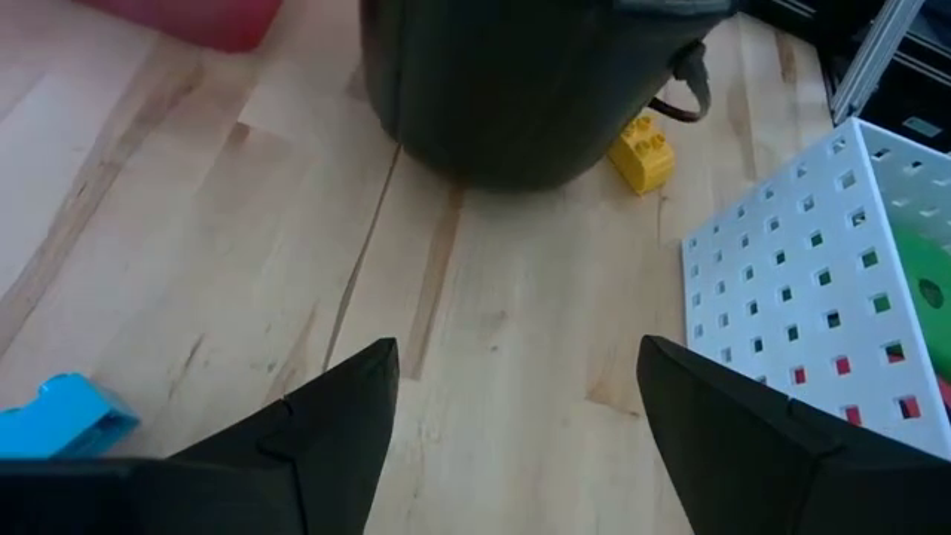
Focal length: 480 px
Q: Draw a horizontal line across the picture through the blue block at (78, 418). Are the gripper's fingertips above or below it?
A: In the picture, the gripper's fingertips are above the blue block at (78, 418).
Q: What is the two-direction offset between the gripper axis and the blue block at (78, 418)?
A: Aligning the claw with the blue block at (78, 418) in the end effector's frame takes 145 mm to the left and 45 mm down.
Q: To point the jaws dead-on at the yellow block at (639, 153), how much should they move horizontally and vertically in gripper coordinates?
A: Shift 95 mm to the right and 20 mm up.
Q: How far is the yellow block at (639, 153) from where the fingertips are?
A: Looks like 248 mm.
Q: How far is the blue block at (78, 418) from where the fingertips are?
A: Looks like 156 mm.
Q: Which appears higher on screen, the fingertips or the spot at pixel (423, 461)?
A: The fingertips are higher in the image.
